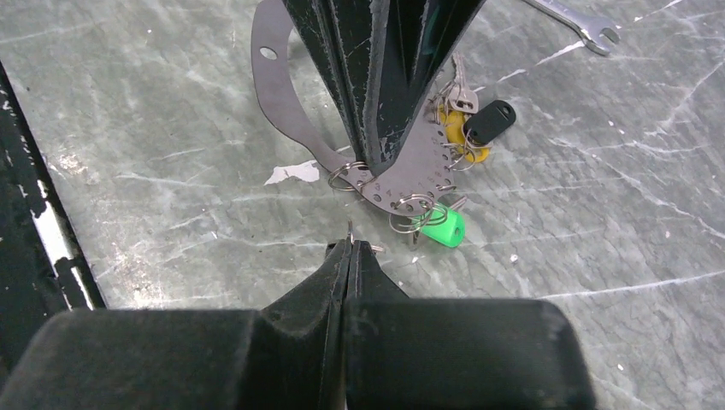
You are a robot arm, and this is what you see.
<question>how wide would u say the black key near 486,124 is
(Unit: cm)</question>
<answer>2.2</answer>
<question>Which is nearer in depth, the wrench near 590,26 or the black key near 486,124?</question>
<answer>black key</answer>
